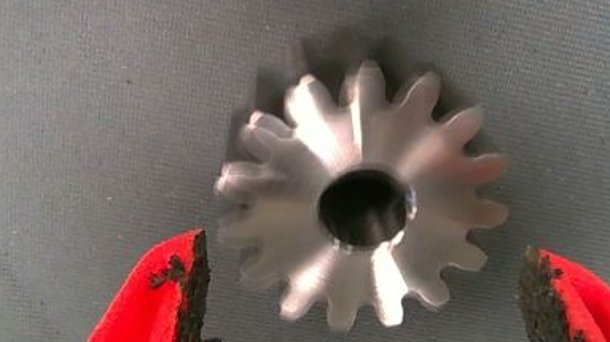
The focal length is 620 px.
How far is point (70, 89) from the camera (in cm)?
13.0
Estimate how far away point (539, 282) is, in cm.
8.7
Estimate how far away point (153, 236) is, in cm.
14.2
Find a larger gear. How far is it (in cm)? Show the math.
Pixel: (362, 242)
Edges: (247, 262), (477, 131)
Size in the image = √((477 - 247)² + (262 - 131)²) = 265 px
Physical size ≈ 5.6 cm
Distance = focal length · physical size / size in the image = 620 · 5.6 / 265 = 13.1 cm
